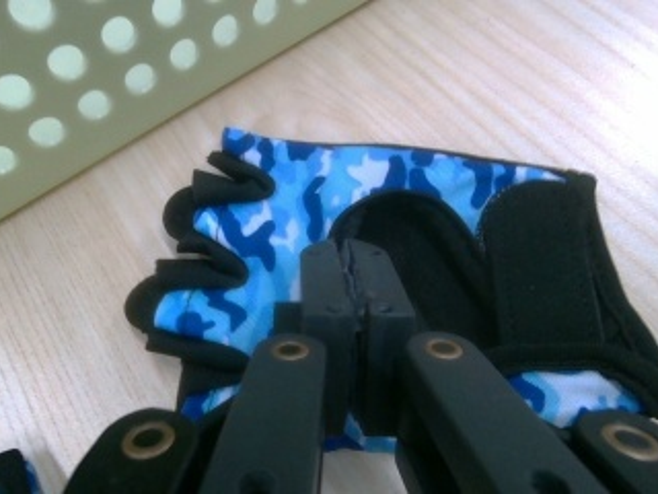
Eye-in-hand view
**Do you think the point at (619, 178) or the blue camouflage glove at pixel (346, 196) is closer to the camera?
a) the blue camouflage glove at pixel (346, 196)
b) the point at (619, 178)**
a) the blue camouflage glove at pixel (346, 196)

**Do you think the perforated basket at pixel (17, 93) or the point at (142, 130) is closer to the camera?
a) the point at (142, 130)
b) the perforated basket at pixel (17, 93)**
b) the perforated basket at pixel (17, 93)

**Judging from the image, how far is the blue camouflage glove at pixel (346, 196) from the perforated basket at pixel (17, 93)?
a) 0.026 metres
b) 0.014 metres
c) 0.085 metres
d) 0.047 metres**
c) 0.085 metres

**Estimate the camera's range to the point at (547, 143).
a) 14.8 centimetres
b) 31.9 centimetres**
a) 14.8 centimetres

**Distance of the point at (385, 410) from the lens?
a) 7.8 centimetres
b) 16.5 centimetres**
a) 7.8 centimetres

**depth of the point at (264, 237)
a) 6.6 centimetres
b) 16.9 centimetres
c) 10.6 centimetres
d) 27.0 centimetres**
c) 10.6 centimetres

